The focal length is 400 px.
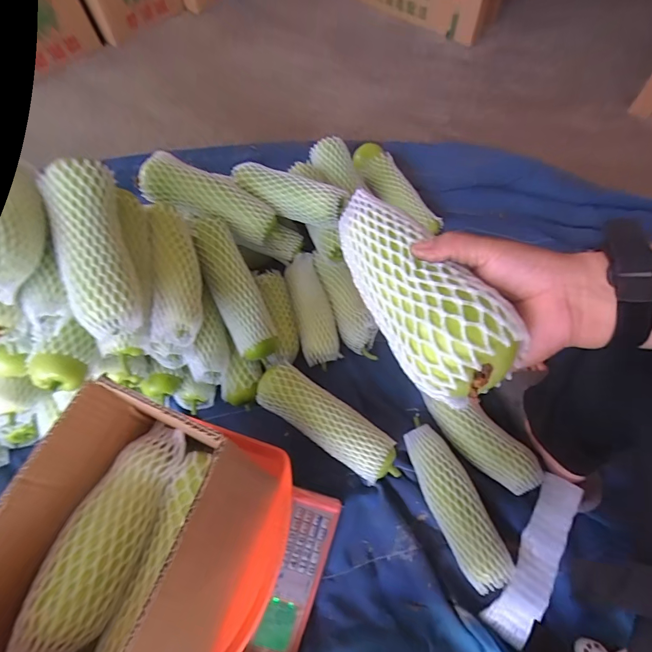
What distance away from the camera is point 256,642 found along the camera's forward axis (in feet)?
1.714

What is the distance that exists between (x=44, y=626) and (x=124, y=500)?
0.344ft

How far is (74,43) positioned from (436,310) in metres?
1.595

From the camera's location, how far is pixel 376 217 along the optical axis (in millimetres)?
356

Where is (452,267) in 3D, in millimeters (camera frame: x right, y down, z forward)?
(92, -42, 291)

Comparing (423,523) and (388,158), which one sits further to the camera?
(388,158)

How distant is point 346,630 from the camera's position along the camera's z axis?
1.829 feet

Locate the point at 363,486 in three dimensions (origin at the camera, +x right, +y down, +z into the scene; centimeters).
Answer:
(6.1, 25.9, 64.5)

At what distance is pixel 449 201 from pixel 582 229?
0.263m

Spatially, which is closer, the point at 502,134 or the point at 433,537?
the point at 433,537

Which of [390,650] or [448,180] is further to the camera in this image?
[448,180]

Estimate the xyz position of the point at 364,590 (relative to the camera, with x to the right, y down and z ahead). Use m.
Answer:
(0.056, 0.385, 0.583)

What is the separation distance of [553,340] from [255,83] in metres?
1.074

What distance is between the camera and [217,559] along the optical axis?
39.2 cm

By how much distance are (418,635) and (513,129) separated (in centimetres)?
100.2

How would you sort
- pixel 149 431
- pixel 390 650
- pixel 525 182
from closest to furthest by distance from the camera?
pixel 149 431 < pixel 390 650 < pixel 525 182

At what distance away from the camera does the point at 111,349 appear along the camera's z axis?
55.6 centimetres

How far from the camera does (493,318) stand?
9.71 inches

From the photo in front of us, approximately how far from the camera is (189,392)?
69.1cm

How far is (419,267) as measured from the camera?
0.298 metres

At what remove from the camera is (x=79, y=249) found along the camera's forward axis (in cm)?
49.6

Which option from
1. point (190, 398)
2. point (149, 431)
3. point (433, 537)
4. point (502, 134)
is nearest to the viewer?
point (149, 431)

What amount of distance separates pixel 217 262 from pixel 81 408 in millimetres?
344
